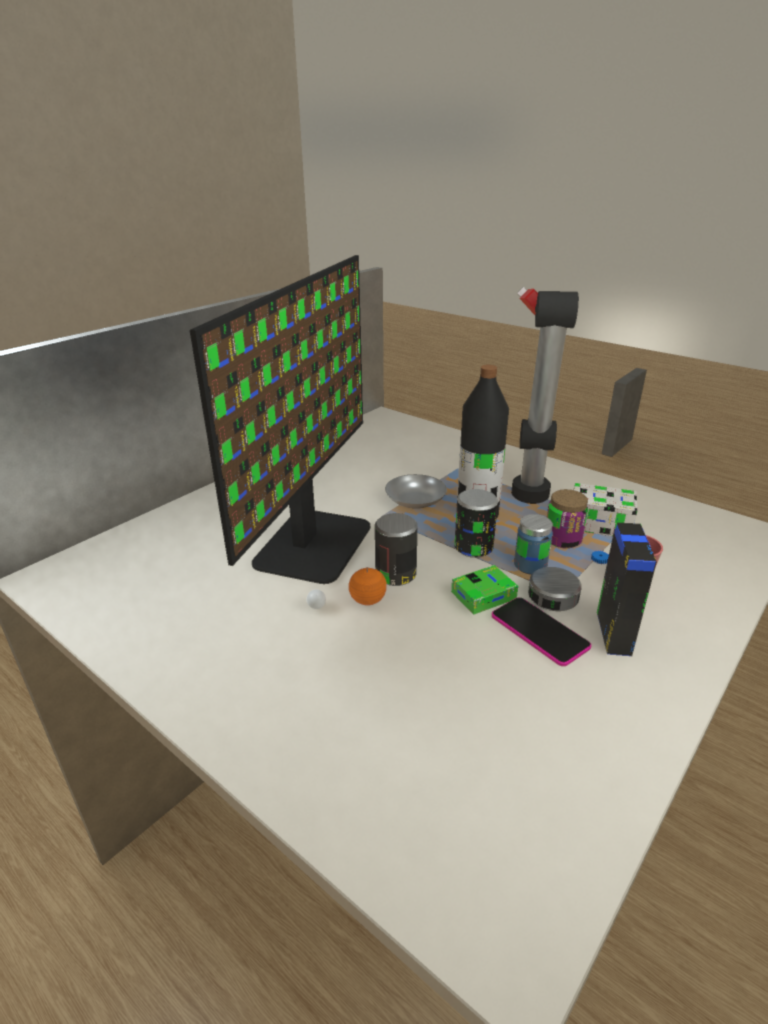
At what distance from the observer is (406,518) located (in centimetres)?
109.6

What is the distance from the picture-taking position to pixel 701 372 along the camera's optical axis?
473.2 centimetres

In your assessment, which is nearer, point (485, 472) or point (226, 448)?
point (226, 448)

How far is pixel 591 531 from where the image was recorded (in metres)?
1.247

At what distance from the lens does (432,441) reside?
1.631m

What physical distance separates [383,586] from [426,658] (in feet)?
0.483

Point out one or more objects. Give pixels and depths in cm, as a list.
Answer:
- jar [533, 543]: 109.4 cm
- monitor [284, 419]: 100.7 cm

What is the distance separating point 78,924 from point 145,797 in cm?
28.7

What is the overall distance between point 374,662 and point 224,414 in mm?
422

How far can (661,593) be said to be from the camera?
3.570 ft

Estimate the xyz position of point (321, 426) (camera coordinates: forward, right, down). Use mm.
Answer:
(1154, -114, -156)

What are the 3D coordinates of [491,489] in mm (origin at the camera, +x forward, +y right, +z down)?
(1245, 212, -44)

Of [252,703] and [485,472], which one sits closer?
[252,703]

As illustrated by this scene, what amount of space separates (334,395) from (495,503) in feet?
1.185

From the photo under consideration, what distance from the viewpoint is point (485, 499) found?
114.6 centimetres

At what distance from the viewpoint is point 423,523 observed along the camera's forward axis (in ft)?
4.217

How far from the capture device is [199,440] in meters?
1.379

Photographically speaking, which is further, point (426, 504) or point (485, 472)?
point (426, 504)
